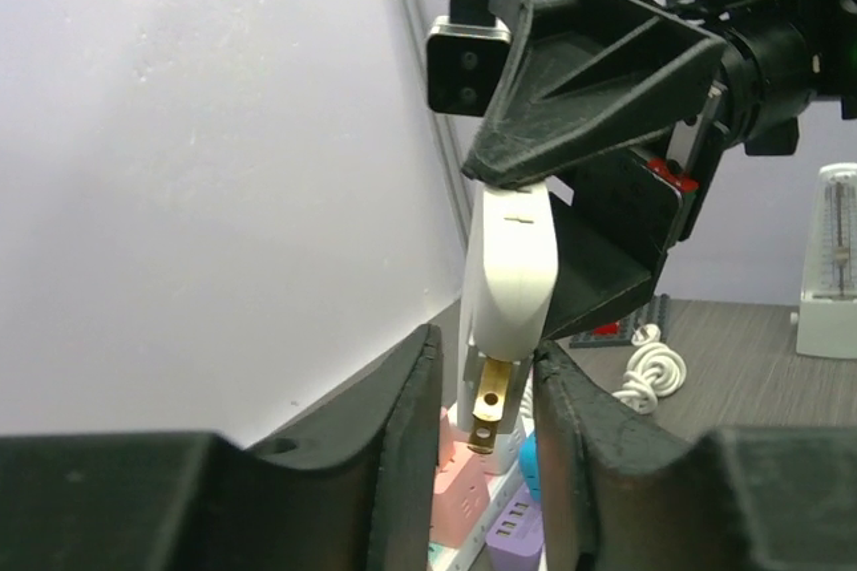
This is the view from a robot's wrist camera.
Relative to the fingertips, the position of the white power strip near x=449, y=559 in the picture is lower.
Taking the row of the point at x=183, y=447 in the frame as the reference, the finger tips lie above it.
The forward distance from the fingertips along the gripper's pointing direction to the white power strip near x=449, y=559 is 3.9 cm.
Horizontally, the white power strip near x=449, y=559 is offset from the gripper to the left.
